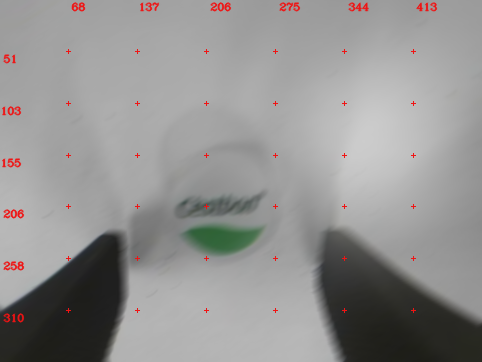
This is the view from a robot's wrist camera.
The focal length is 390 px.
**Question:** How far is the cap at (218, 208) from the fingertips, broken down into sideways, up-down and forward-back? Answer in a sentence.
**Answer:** The fingertips need to go 1 mm to the left, 26 mm up and 13 mm back.

